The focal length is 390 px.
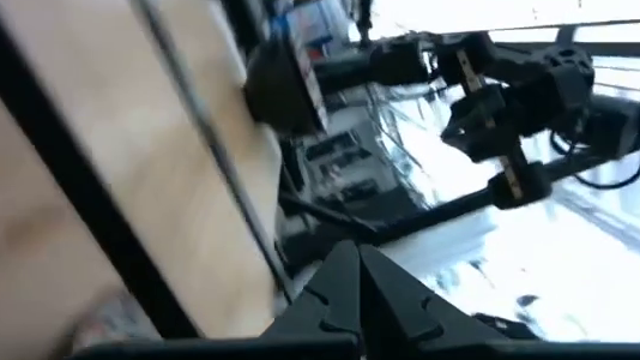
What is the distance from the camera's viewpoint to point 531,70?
1.270ft

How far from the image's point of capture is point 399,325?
0.212 feet

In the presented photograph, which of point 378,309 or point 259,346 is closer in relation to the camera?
point 259,346

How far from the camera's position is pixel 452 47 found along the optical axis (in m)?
0.446

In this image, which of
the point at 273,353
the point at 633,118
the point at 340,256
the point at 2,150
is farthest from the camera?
the point at 633,118

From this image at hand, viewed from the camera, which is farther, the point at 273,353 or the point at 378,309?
the point at 378,309

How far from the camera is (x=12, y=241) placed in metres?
0.214

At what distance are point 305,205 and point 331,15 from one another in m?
0.540

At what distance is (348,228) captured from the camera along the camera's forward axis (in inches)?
34.20

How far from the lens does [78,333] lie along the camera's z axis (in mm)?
233

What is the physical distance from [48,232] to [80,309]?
0.170 ft

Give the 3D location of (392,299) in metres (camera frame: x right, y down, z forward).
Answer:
(0.014, 0.023, 0.072)

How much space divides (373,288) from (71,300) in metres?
0.233

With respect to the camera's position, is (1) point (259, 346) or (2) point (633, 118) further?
(2) point (633, 118)

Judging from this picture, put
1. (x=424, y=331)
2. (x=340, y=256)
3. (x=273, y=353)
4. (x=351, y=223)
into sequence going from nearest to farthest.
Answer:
(x=273, y=353)
(x=424, y=331)
(x=340, y=256)
(x=351, y=223)

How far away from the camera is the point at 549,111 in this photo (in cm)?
38.0

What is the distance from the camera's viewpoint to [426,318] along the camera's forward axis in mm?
64

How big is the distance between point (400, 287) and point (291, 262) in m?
0.828

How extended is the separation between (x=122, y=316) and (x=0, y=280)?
92mm

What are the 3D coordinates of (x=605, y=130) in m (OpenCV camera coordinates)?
(0.301, -0.052, 0.402)

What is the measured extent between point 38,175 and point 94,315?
0.095 meters

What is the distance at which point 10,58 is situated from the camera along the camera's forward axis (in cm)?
10.3

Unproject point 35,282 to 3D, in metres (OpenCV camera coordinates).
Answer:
(-0.162, 0.058, 0.218)
